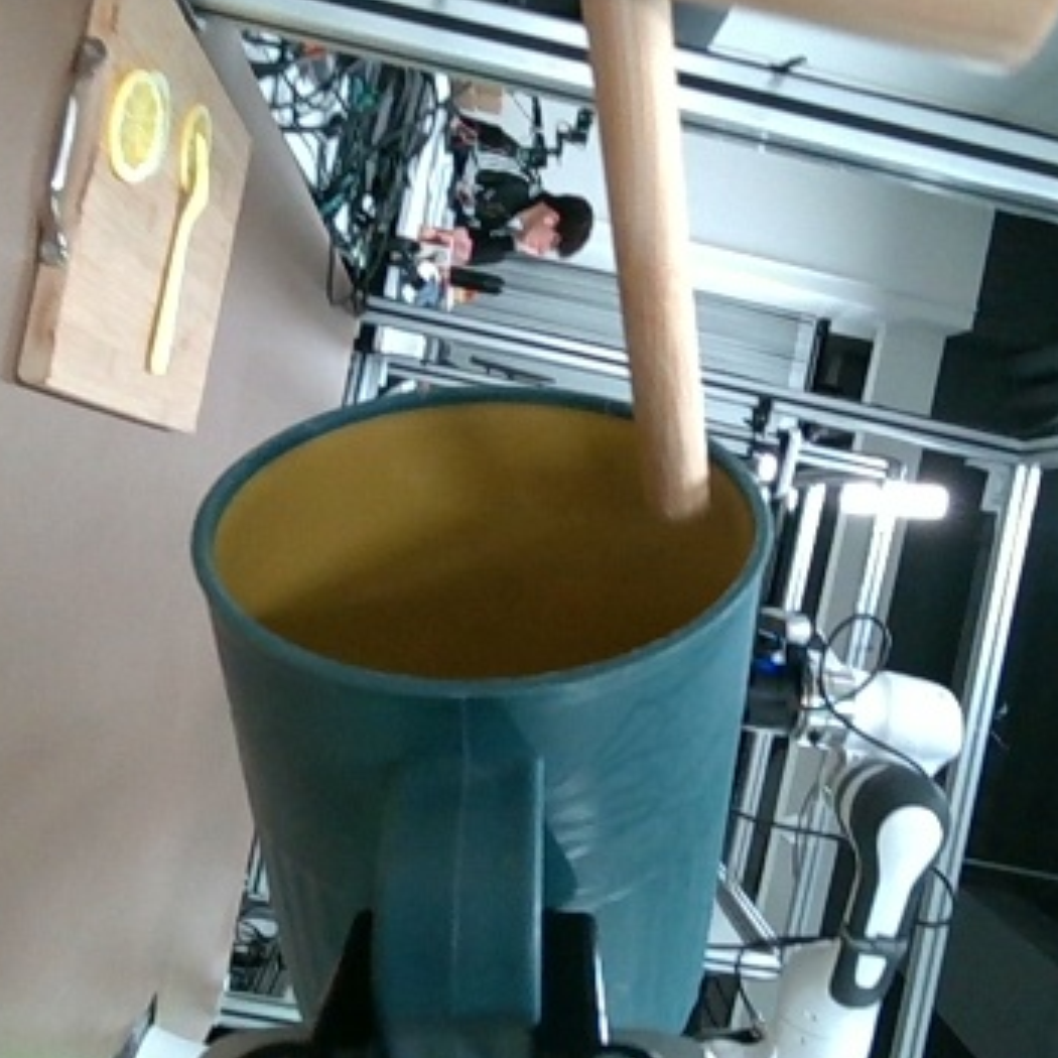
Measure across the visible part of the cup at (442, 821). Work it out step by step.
Real size ≈ 6.5 cm
Edge pixels: (266, 861), (732, 756)
Size in the image = √((732 − 266)² + (861 − 756)²) = 478 px
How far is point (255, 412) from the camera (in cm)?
123.2
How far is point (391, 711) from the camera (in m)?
0.130
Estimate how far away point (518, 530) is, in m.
0.200
